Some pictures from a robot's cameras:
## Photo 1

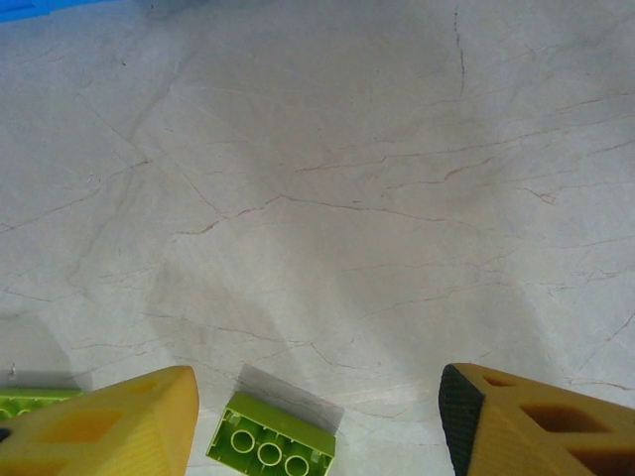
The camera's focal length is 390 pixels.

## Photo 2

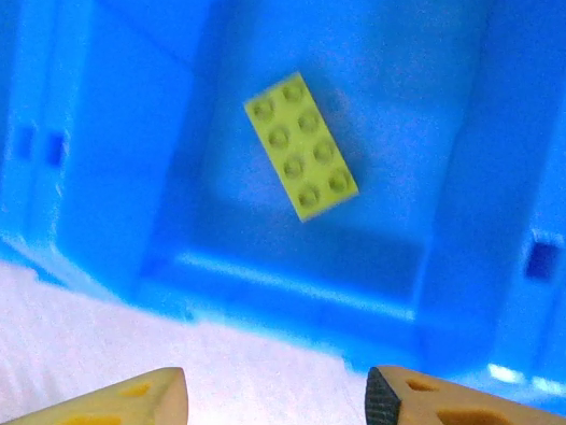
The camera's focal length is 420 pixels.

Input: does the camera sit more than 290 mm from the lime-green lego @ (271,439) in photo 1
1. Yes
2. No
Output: 2
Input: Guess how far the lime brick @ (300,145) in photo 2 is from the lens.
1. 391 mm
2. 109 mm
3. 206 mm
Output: 3
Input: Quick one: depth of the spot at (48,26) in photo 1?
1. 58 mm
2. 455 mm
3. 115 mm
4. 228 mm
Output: 4
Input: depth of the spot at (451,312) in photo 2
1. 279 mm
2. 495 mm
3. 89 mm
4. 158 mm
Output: 4
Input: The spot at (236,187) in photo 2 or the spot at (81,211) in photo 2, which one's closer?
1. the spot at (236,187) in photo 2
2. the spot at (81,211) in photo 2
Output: 2
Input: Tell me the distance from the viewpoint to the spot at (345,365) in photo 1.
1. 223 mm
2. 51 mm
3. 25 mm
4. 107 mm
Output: 1
